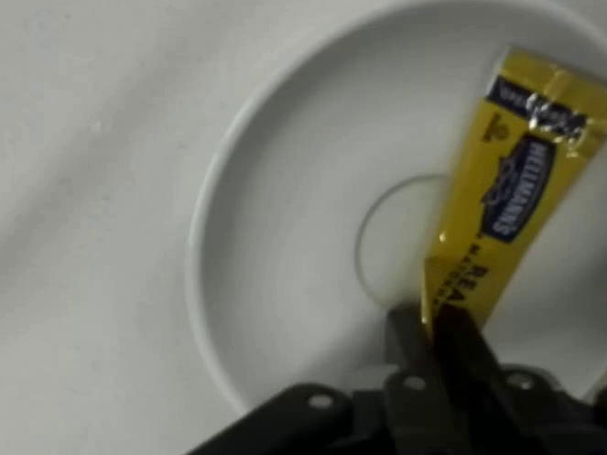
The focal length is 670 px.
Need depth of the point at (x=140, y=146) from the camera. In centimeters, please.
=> 15 centimeters
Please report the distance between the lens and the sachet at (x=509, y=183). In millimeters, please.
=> 164 millimeters
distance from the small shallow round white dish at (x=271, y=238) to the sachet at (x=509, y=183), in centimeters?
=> 6 centimeters
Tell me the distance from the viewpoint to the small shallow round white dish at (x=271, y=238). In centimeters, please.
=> 16 centimeters
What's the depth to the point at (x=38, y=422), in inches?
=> 7 inches
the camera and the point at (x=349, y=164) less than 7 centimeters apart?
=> no
